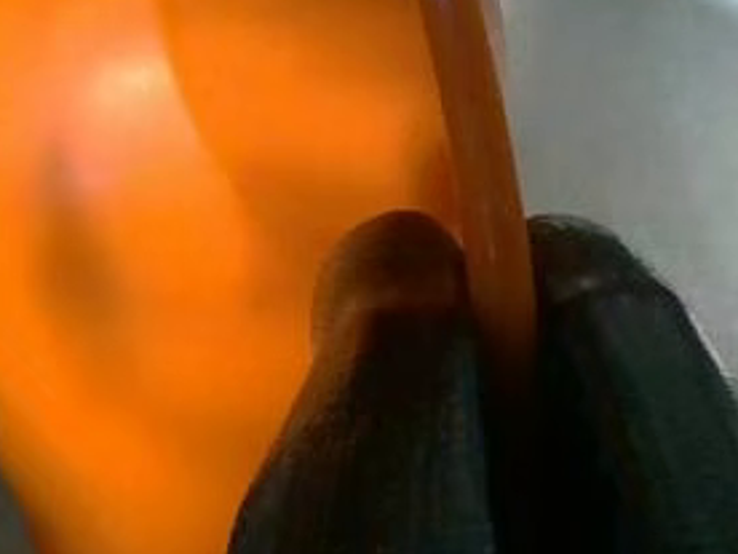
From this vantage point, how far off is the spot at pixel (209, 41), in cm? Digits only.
14.9

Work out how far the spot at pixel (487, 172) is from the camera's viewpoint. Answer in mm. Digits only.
75

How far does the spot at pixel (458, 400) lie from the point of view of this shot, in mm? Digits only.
69

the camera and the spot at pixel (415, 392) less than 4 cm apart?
no

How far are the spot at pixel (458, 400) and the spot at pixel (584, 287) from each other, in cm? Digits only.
1.3

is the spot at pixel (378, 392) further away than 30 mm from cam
yes

